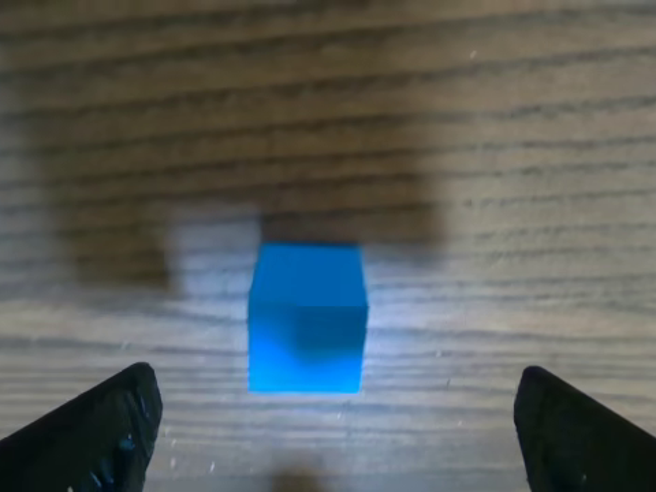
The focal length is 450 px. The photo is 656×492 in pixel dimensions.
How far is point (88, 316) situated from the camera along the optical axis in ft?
0.416

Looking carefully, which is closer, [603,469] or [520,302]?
[603,469]

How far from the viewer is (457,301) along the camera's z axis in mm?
128

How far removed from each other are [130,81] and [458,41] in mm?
76

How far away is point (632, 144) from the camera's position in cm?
11.4

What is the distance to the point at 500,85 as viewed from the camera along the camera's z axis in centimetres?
10.7

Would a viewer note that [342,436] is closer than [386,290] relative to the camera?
No

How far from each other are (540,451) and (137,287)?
10.5 cm

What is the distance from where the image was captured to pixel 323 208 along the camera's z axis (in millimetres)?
115

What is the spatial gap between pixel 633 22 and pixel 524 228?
5.4 centimetres

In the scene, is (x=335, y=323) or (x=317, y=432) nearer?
(x=335, y=323)

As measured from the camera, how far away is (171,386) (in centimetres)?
13.8

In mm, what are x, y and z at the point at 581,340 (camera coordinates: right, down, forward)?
(79, 30, 136)

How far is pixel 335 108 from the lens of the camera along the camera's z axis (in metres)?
0.105

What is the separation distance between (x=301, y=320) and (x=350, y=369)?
1.7 cm

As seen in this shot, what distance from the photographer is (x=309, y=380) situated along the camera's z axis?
10.4 cm

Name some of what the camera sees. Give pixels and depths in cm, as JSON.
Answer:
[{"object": "blue cube", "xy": [308, 317], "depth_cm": 9.8}]

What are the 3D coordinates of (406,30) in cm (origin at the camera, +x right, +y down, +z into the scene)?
(1.8, -4.8, 9.9)
